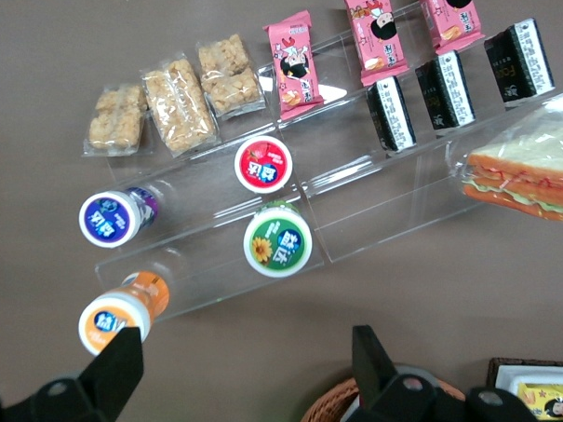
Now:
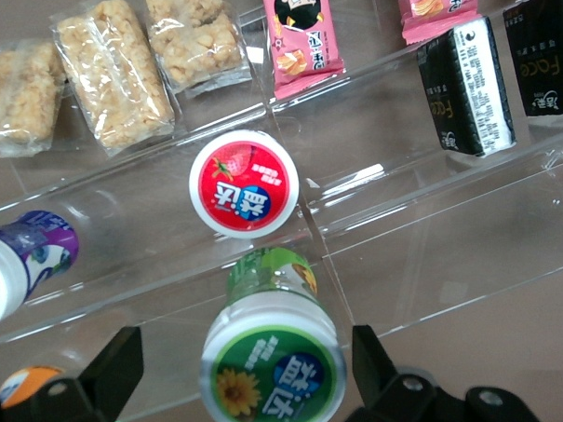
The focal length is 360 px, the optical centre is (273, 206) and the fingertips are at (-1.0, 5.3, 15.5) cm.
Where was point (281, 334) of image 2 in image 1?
[281, 220]
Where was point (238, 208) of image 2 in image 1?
[260, 176]
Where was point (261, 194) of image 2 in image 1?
[272, 168]
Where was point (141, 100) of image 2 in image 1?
[196, 121]
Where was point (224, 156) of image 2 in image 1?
[253, 148]
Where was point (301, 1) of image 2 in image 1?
[297, 61]
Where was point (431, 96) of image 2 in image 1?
[373, 118]
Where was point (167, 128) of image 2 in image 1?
[211, 138]
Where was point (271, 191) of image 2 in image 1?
[277, 166]
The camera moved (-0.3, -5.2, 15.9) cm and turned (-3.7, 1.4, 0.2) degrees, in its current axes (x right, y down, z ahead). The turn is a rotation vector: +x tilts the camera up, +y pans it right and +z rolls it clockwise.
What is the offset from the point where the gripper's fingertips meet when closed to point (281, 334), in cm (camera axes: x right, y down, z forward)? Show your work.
Match in image 1: (281, 220)
Lens distortion: small
Corrected for the turn = (281, 220) rotated by (3.7, -1.4, -0.2) degrees = (272, 197)
Shift in y = 197 - 334 = -137 px
Pixels from centre = 197 - 206 = -9 px
Depth = (focal length · move down - pixels from centre · move ahead) / shift = (360 · (-5.2) - (-9) · 15.9) / (-137) = (-1872 - (-143.1)) / (-137) = -1728.9 / (-137) = 12.6 cm
Right of the camera = (x - centre x) · depth / focal length = (281 - 273) · 12.6 / 360 = 0.3 cm
Down from the camera = (y - centre y) · depth / focal length = (334 - 206) · 12.6 / 360 = 4.5 cm
From the fingertips = (right, down, depth) - fingertips = (0.3, 4.5, 12.6) - (-1.0, 5.3, 15.5) = (1.3, -0.8, -2.9) cm
Between the fingers? maybe
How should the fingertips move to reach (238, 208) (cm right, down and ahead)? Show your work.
Match in image 1: (260, 176)
Lens distortion: small
Corrected for the turn = (260, 176) rotated by (3.7, -1.4, -0.2) degrees = (251, 152)
Shift in y = 152 - 208 = -56 px
Pixels from centre = 152 - 206 = -54 px
Depth = (focal length · move down - pixels from centre · move ahead) / shift = (360 · (-5.2) - (-54) · 15.9) / (-56) = (-1872 - (-858.6)) / (-56) = -1013.4 / (-56) = 18.1 cm
Right of the camera = (x - centre x) · depth / focal length = (238 - 273) · 18.1 / 360 = -1.8 cm
Down from the camera = (y - centre y) · depth / focal length = (208 - 206) · 18.1 / 360 = 0.1 cm
From the fingertips = (right, down, depth) - fingertips = (-1.8, 0.1, 18.1) - (-1.0, 5.3, 15.5) = (-0.8, -5.2, 2.6) cm
Between the fingers? no
